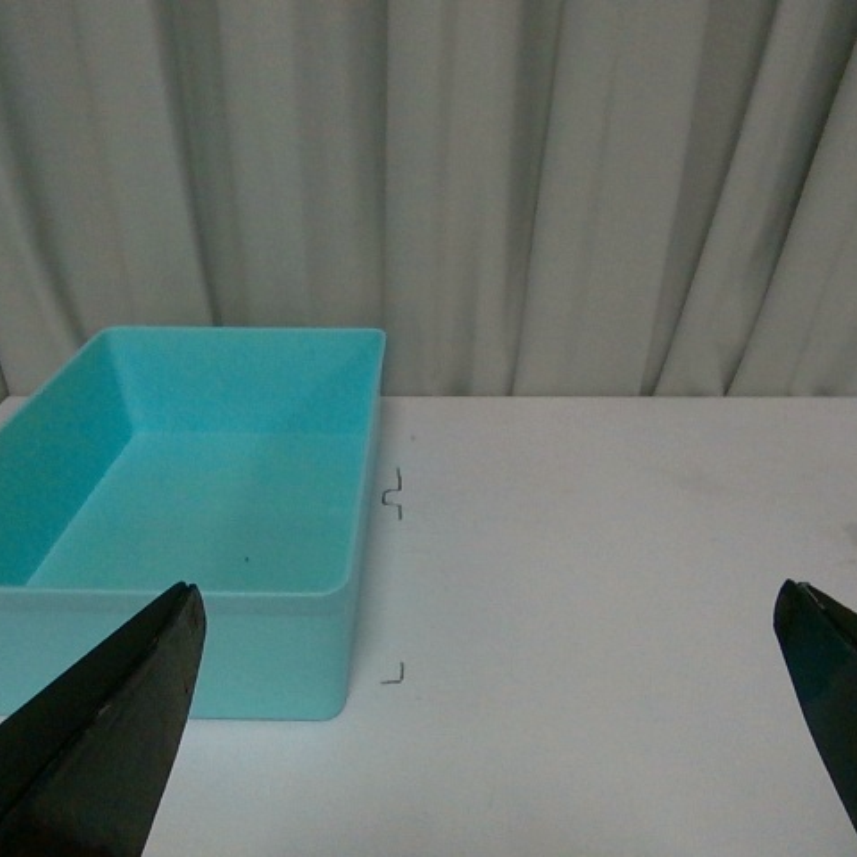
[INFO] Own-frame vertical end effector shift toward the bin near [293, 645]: down
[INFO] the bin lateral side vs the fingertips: left
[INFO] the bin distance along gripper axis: 17 cm
